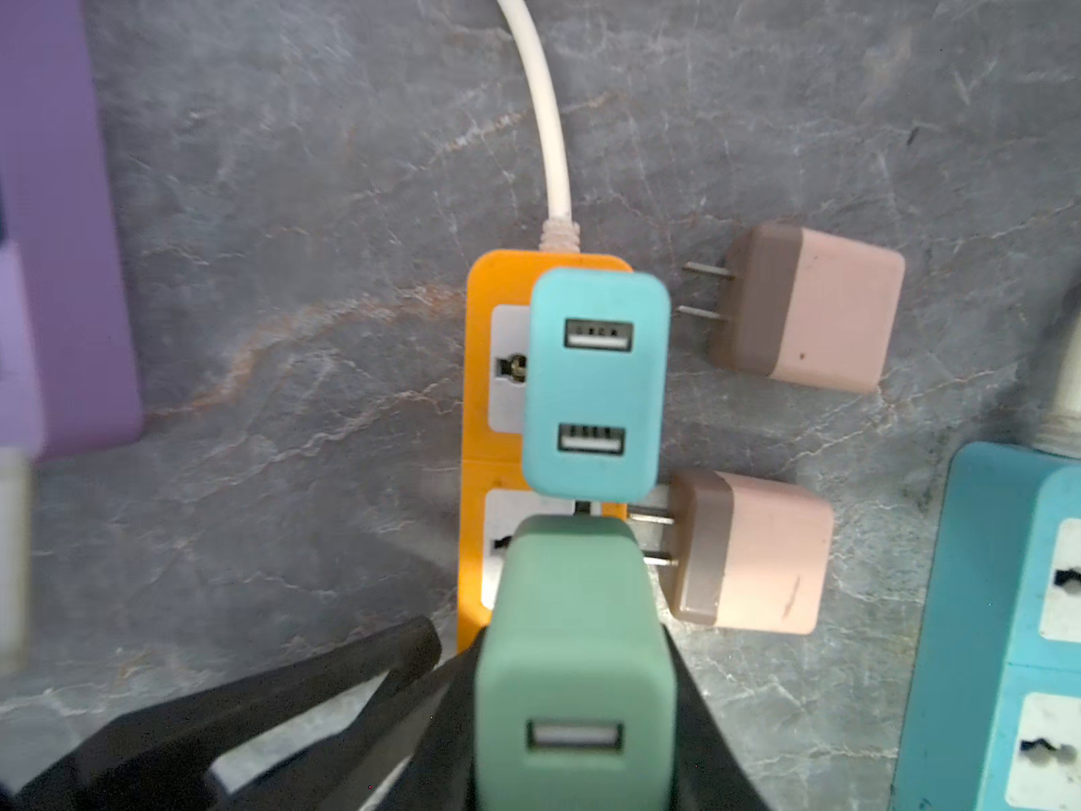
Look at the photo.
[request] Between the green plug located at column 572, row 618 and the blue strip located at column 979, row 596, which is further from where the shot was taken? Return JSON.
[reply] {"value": "blue strip"}
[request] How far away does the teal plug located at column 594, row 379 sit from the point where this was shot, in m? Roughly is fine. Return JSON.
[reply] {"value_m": 0.08}
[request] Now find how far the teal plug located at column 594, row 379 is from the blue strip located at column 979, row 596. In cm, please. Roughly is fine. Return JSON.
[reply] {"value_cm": 15}
